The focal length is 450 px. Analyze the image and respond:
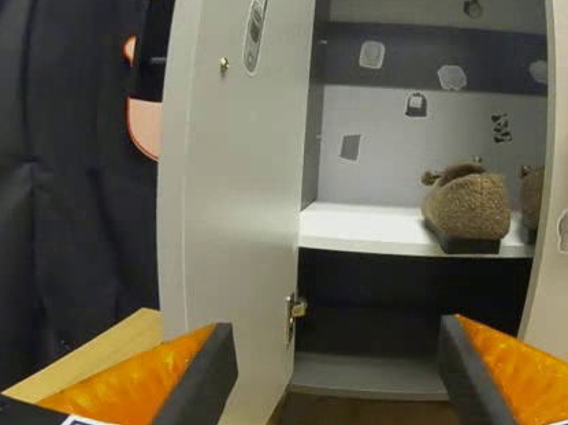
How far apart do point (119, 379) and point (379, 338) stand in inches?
22.57

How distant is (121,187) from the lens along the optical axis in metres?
1.026

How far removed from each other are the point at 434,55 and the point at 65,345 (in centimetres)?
116.1

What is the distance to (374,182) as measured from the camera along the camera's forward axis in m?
0.701

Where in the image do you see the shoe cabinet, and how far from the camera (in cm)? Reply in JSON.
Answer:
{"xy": [420, 40], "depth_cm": 61.6}

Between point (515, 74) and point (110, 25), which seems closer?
point (515, 74)

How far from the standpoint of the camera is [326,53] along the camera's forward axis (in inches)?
25.48

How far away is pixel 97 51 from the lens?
94.2 centimetres

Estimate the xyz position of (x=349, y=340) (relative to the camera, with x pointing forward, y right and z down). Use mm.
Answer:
(626, 91, 221)

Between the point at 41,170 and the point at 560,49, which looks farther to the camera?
the point at 41,170

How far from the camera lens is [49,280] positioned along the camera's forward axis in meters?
0.983

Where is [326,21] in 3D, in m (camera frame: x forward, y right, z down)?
(0.594, 0.060, -0.323)

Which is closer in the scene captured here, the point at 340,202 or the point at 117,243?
the point at 340,202

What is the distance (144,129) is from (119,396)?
0.931 metres

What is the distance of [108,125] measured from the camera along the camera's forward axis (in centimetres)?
98.0

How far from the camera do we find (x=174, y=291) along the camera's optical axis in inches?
9.00

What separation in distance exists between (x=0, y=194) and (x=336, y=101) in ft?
2.548

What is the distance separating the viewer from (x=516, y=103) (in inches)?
24.38
